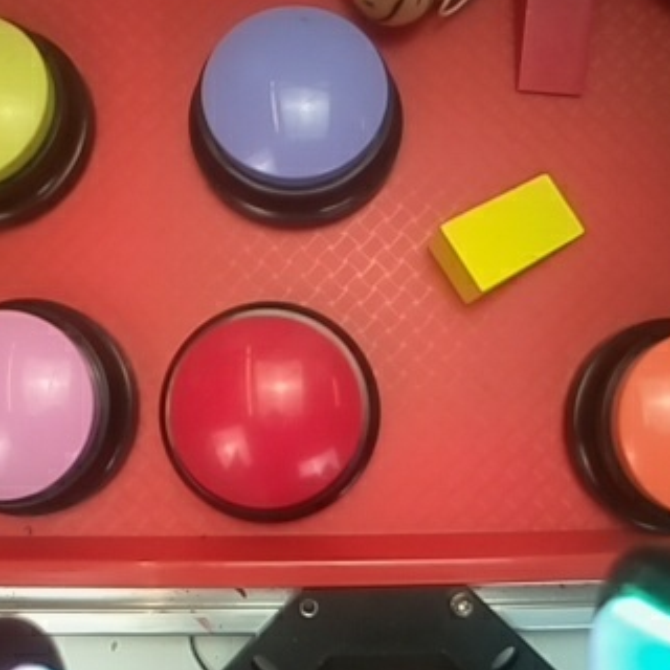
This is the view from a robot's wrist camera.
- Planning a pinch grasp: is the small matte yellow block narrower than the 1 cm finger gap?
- Nope
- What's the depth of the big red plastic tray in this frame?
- 28.2 cm
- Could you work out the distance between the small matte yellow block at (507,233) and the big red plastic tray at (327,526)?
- 13.7 cm
